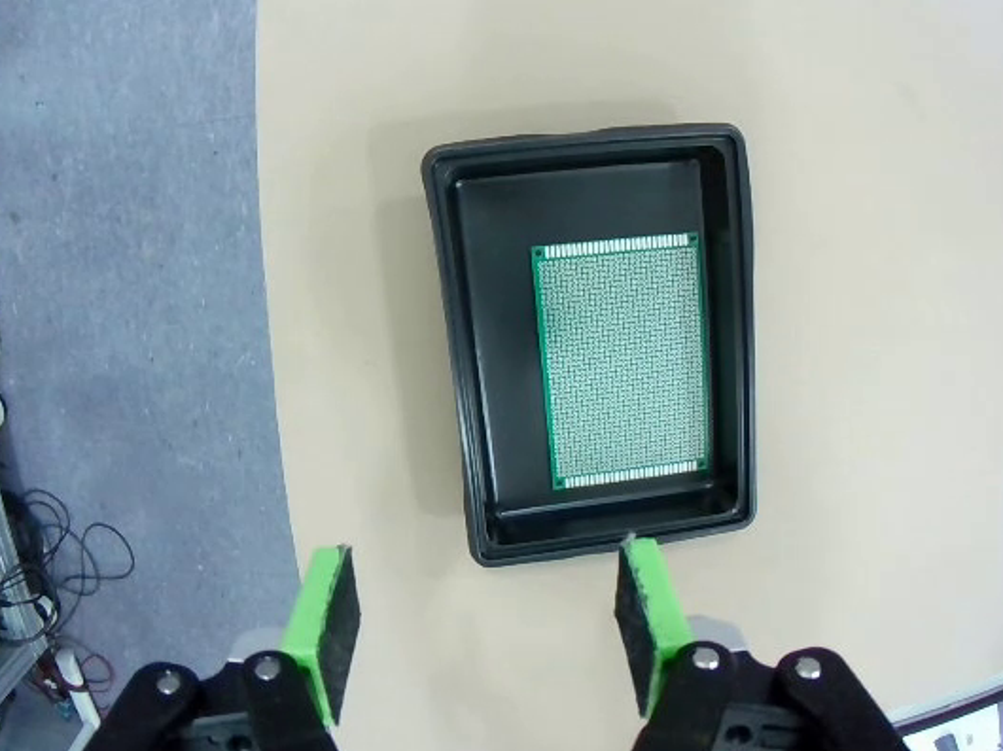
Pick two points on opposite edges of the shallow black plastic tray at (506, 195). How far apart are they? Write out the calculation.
Actual span ≈ 13.4 cm
Edge pixels: (451, 357), (751, 319)
Span in the image = √((751 - 451)² + (357 - 319)²) = 302 px
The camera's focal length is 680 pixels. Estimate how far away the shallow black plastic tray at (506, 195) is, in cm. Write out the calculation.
Depth = focal length × actual span / span in the image = 680 × 13.4 / 302 = 30.2 cm
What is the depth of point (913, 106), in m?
0.295
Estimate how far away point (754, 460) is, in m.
0.304
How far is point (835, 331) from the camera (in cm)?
32.2
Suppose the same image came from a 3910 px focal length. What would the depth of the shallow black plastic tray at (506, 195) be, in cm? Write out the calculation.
Depth = focal length × actual span / span in the image = 3910 × 13.4 / 302 = 173.5 cm
